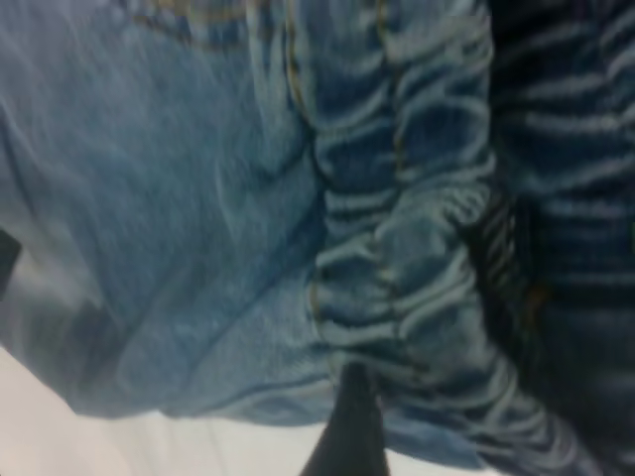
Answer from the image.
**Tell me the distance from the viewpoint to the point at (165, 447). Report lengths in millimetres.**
375 mm

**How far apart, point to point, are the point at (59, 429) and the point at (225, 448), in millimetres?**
278 mm

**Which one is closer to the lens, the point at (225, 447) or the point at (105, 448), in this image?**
the point at (225, 447)

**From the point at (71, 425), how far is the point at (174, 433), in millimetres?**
183 mm

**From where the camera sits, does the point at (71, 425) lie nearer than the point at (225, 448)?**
no

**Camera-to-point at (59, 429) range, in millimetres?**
526 mm

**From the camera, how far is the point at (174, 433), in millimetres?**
356 mm

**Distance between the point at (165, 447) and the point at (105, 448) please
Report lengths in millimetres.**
112 mm

